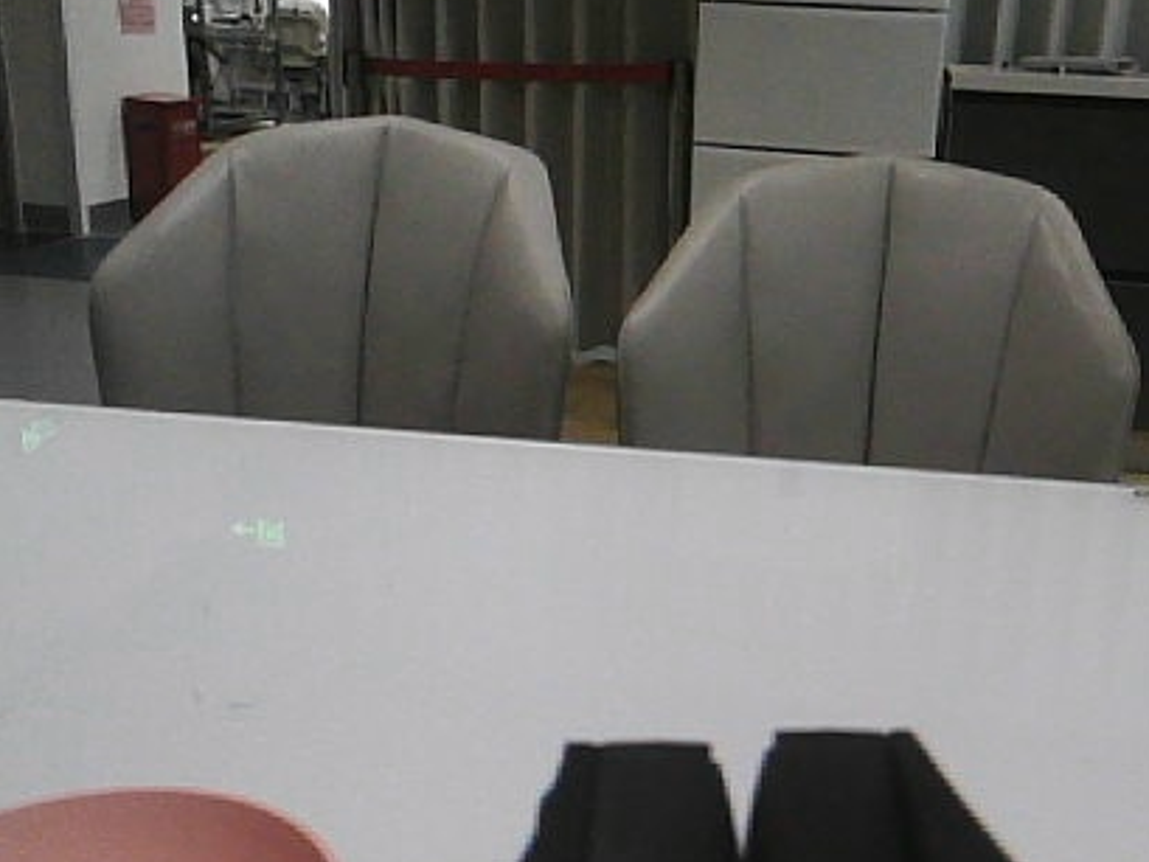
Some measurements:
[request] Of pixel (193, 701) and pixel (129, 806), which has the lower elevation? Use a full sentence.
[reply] The one that's lower is pixel (193, 701).
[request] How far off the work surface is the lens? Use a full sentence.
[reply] The lens's height over the work surface is 0.29 m.
